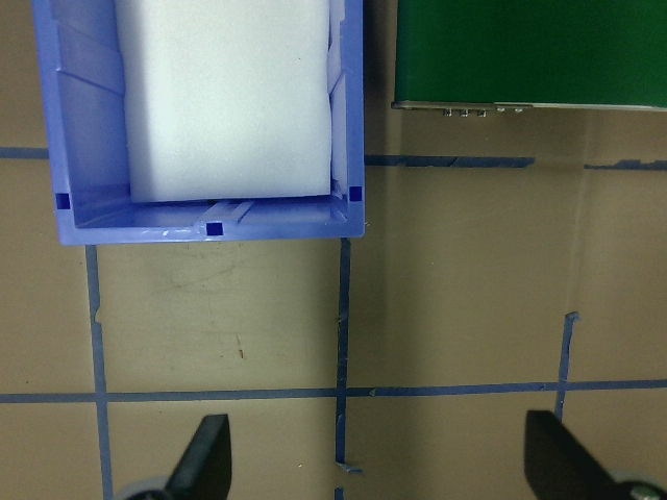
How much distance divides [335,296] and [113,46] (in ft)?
0.96

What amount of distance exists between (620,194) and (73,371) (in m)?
0.58

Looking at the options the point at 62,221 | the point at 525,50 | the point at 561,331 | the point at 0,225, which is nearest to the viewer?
the point at 62,221

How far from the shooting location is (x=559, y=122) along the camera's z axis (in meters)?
0.47

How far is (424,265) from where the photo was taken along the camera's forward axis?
0.49 m

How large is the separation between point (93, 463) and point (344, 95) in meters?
0.46

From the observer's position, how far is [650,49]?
0.39 metres

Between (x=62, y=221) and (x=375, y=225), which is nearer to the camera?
(x=62, y=221)

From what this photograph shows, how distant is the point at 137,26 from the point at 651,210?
51.9 centimetres

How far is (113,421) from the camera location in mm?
497

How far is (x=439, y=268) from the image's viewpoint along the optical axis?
491 mm

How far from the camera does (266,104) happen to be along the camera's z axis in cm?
41.5

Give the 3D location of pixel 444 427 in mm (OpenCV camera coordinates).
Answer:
(117, 194, 527)

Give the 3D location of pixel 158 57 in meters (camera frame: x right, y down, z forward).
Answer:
(-0.148, -0.160, 0.400)

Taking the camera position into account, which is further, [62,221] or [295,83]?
[295,83]

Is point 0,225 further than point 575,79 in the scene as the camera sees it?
Yes

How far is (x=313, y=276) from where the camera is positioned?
0.48m

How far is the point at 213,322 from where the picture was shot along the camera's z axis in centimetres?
48.4

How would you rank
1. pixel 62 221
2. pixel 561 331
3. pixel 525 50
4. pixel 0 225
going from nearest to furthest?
1. pixel 62 221
2. pixel 525 50
3. pixel 0 225
4. pixel 561 331

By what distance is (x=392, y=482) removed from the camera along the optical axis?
536 millimetres

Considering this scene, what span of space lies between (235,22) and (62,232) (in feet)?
0.72

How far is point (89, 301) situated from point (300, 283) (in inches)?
8.13

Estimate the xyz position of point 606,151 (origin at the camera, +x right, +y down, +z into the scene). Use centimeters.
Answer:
(26.7, -9.9, 48.0)
